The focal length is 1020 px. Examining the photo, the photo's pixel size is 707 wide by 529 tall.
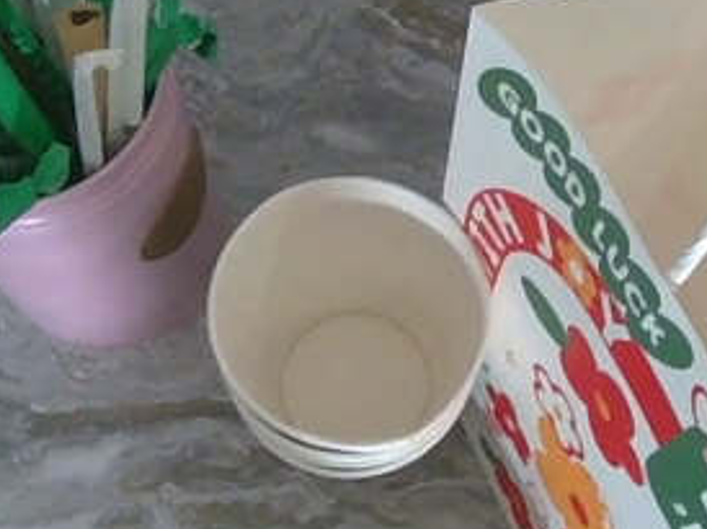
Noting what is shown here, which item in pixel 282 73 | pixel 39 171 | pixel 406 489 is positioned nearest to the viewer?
pixel 39 171

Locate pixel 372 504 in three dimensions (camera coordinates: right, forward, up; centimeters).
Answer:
(1.0, 45.5, -10.6)

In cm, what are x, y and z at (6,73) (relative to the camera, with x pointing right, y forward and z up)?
(-10.3, 31.6, 5.8)

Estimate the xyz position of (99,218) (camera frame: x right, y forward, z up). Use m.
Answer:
(-0.087, 0.362, 0.016)

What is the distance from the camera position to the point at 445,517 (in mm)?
452

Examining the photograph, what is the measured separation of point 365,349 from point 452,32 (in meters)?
0.204

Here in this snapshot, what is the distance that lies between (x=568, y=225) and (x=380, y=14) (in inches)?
12.90

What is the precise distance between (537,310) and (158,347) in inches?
9.39

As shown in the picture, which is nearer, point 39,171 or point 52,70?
point 39,171

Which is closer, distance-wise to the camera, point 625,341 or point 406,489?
point 625,341

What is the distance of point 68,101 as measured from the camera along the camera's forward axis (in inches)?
14.28

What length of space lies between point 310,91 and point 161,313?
0.142m

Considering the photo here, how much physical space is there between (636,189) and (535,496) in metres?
0.123

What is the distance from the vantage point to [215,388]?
0.476 metres

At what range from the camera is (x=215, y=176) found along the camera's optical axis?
512mm

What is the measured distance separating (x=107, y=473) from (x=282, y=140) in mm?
178

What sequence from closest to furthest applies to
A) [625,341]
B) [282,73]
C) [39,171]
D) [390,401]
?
[625,341], [39,171], [390,401], [282,73]

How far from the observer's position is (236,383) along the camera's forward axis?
31.0 cm

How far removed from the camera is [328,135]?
1.701 ft

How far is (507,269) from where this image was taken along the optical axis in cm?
30.6

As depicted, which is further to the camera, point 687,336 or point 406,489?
point 406,489

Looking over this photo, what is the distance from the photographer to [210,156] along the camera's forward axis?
1.693 ft

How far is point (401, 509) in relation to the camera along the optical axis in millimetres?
453
